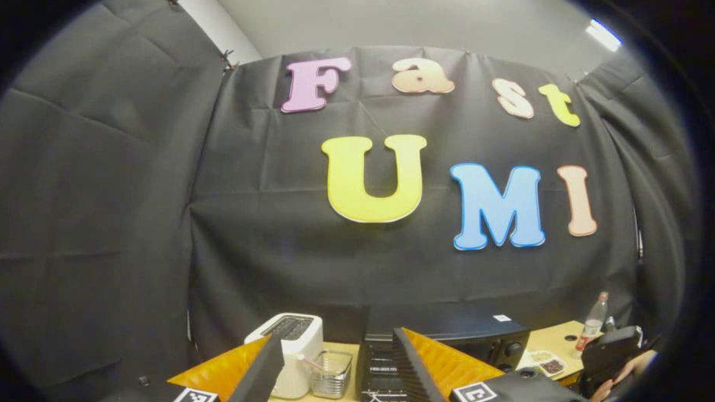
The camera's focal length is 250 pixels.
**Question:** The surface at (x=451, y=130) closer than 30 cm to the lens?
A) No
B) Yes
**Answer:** A

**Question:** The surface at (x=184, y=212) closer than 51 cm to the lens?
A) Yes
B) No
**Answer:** B

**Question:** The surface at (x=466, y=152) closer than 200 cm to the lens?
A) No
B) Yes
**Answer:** B

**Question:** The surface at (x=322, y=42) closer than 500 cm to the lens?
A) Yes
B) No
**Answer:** A

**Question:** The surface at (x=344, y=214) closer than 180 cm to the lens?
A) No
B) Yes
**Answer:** B

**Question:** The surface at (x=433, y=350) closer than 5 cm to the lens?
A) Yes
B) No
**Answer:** B

